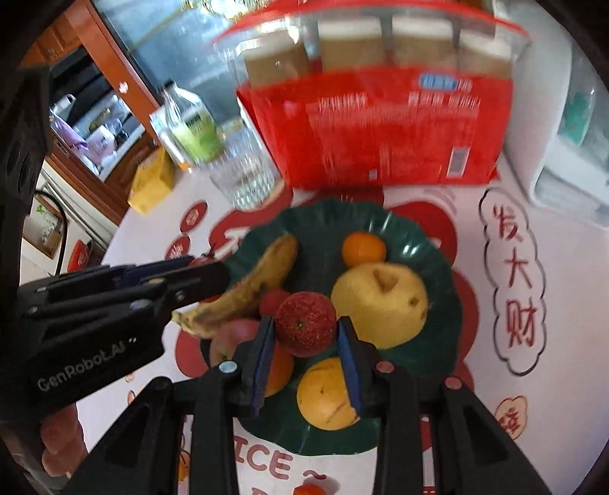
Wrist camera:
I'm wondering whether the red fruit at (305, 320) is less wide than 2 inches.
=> yes
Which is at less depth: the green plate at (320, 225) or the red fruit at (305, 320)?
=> the red fruit
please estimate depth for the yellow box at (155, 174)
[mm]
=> roughly 382 millimetres
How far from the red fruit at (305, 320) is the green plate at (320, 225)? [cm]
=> roughly 14.7 centimetres
